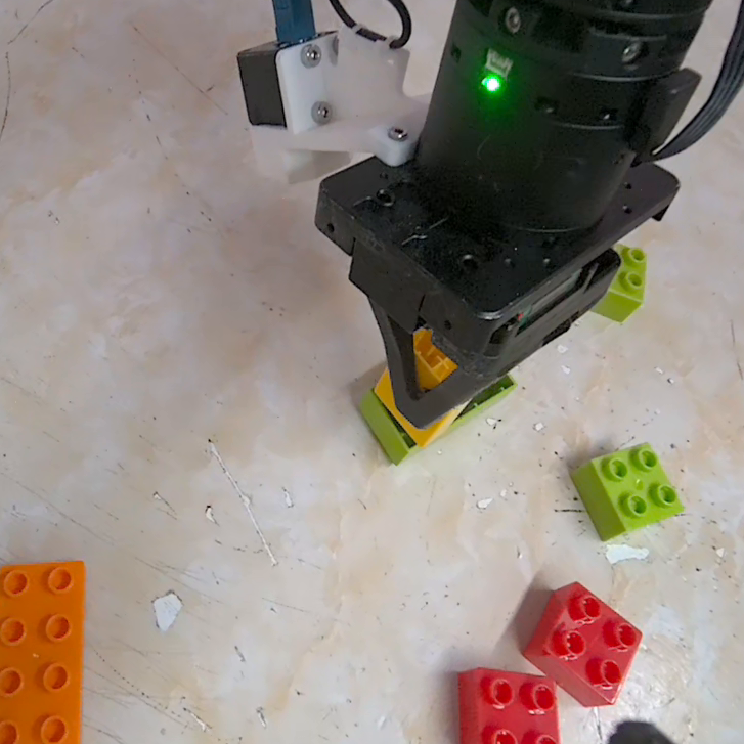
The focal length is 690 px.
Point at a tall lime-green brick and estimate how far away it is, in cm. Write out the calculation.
Position in the image: (628, 497)
Edge pixels: (586, 510), (665, 474)
Span in pixels = √((665 − 586)² + (510 − 474)²) = 87 px
True span ≈ 3.8 cm
Depth = focal length × true span ÷ span in pixels = 690 × 3.8 ÷ 87 = 30.1 cm
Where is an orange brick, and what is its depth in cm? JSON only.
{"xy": [42, 592], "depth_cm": 25.9}
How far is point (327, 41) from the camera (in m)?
0.239
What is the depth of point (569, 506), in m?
0.316
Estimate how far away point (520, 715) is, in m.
0.256
